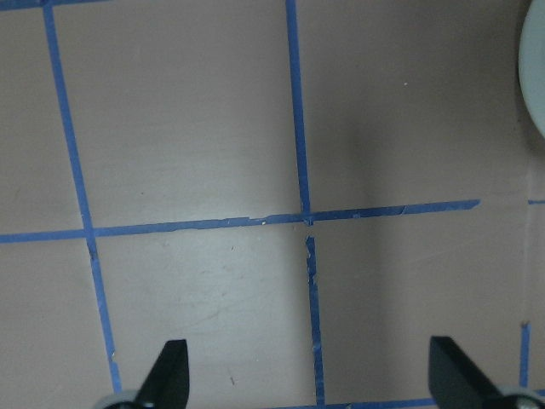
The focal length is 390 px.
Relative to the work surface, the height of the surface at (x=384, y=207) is 0.0 cm.
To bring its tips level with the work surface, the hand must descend 27.7 cm.
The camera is 42.3 cm above the work surface.
